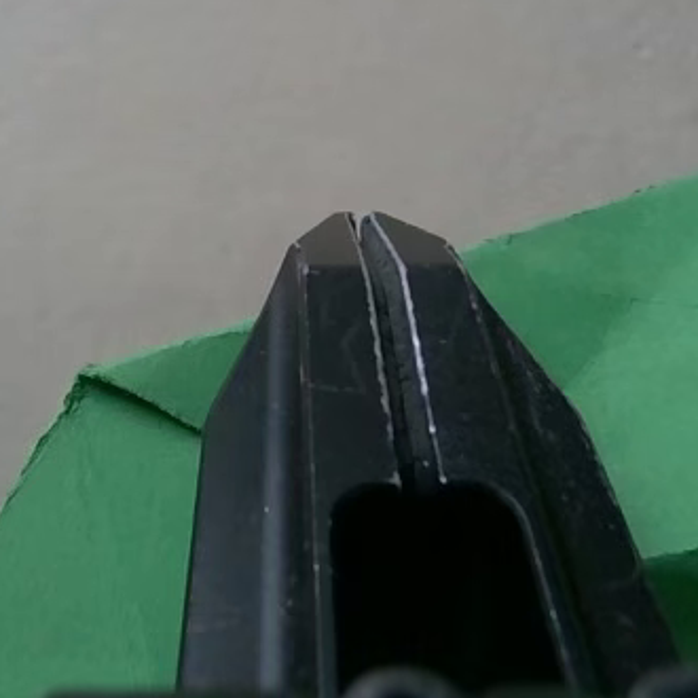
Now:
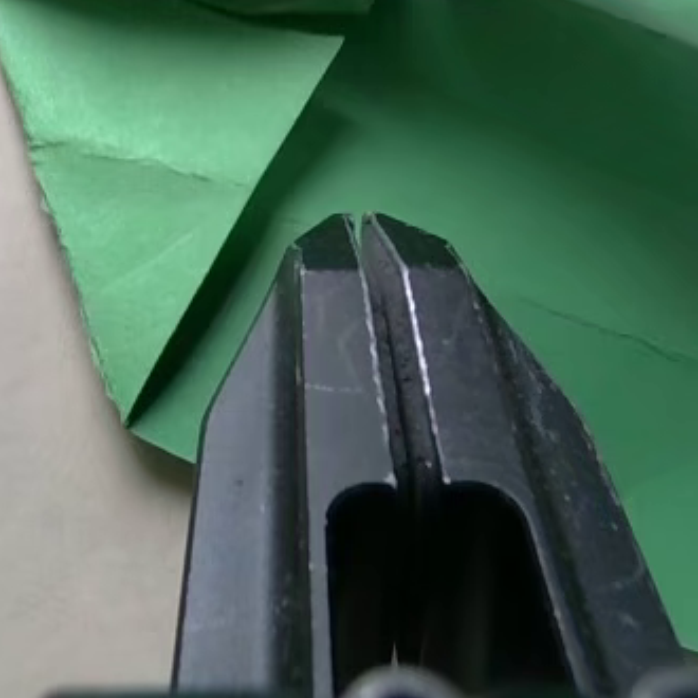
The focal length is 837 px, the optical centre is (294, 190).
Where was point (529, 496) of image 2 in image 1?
on the gripper
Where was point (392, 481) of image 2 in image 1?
on the gripper
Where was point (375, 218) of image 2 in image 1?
on the gripper
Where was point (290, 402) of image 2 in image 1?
on the gripper
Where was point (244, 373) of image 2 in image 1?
on the gripper
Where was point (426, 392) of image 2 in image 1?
on the gripper
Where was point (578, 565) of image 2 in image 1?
on the gripper
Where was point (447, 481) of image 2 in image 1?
on the gripper
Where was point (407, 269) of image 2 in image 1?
on the gripper
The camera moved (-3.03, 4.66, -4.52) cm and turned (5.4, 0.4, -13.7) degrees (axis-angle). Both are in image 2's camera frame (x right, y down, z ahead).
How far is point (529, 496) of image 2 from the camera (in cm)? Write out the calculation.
Match in image 1: it moves with the camera, so can't triangulate
Depth by eye ≈ 5.8 cm
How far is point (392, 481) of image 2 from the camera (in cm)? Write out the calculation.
Match in image 1: it moves with the camera, so can't triangulate
Depth by eye ≈ 5.8 cm
